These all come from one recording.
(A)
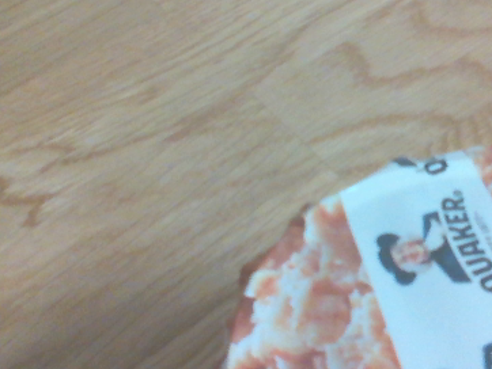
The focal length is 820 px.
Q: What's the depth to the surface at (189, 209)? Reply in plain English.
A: Around 263 mm.
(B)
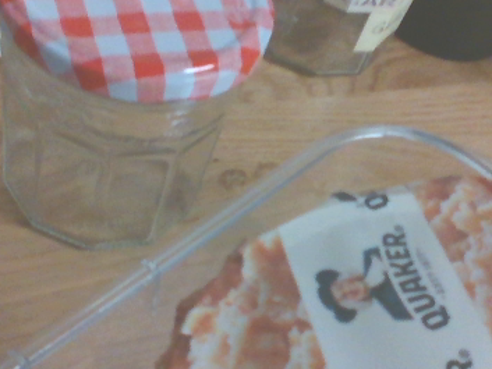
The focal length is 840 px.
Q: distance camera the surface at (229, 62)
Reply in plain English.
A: I'd estimate 245 mm.
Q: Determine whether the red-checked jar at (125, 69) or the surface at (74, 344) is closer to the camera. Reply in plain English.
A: The red-checked jar at (125, 69), it seems.
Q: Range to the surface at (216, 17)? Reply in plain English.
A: 252 mm.
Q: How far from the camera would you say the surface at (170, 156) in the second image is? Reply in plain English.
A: The surface at (170, 156) in the second image sits about 275 mm away.
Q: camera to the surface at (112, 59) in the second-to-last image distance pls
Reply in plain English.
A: It's 297 mm away.
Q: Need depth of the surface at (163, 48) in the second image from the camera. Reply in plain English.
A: That's 239 mm.
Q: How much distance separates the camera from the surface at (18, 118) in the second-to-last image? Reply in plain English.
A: Maybe 282 mm.
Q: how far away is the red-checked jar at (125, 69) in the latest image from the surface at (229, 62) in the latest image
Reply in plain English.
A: Roughly 31 mm in a straight line.
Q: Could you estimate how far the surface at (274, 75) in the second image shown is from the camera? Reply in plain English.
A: Approximately 401 mm.
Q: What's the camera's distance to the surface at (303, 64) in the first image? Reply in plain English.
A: Approximately 296 mm.
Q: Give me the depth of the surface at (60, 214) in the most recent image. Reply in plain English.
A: The camera is 297 mm from the surface at (60, 214) in the most recent image.
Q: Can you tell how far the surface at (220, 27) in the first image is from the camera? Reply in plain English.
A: About 306 mm from the camera.
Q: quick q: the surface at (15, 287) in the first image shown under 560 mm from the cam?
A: Yes
